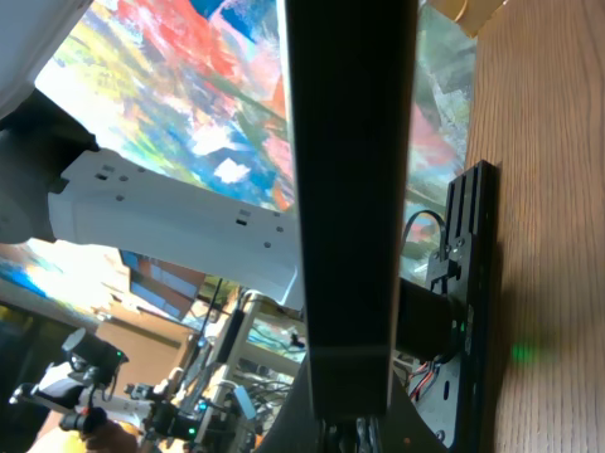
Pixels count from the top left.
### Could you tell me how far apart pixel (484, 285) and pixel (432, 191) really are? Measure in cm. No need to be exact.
Approx. 74 cm.

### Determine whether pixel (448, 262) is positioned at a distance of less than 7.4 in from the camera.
No.

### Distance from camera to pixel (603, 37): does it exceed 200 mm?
Yes.

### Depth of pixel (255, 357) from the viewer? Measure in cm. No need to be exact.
Approx. 145 cm.

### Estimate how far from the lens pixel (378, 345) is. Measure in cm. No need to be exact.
Approx. 5 cm.

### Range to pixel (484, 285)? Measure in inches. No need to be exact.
Approx. 14 in.

